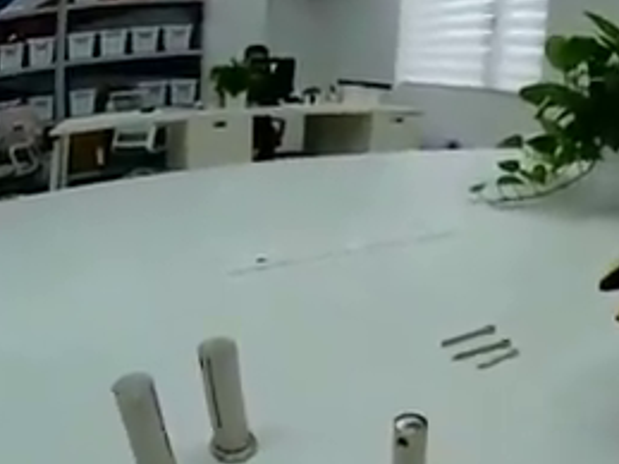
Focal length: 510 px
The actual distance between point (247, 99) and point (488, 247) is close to 3109mm.
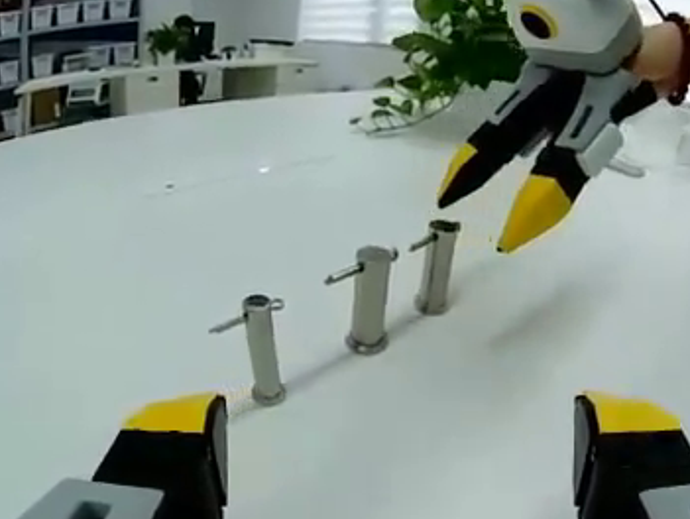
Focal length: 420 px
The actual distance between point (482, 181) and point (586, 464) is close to 205mm.
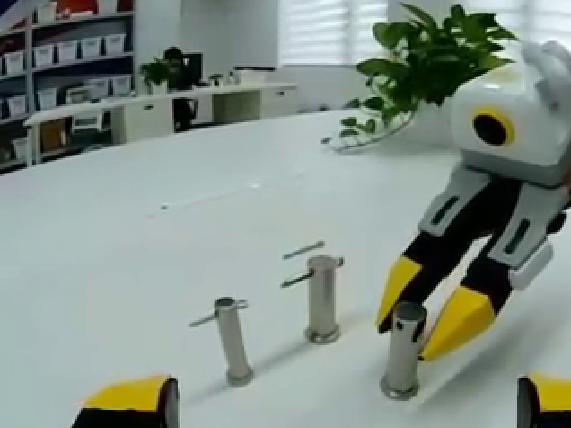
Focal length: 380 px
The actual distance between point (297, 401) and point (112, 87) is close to 5330mm.
